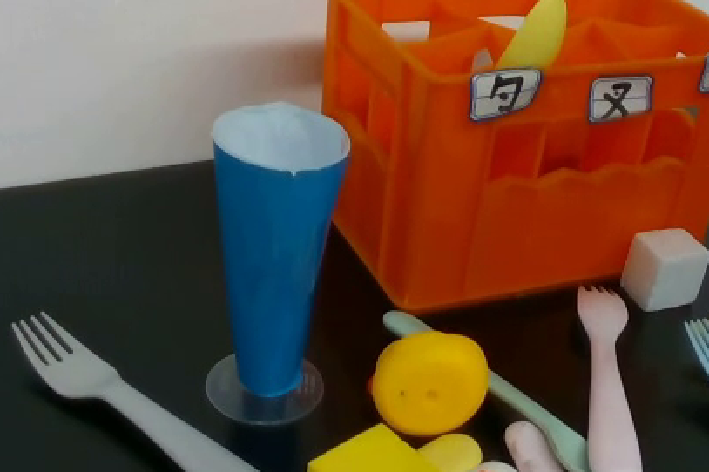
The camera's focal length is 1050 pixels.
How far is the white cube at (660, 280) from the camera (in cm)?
59.1
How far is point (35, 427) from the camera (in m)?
0.43
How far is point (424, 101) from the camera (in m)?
0.48
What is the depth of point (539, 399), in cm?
49.2
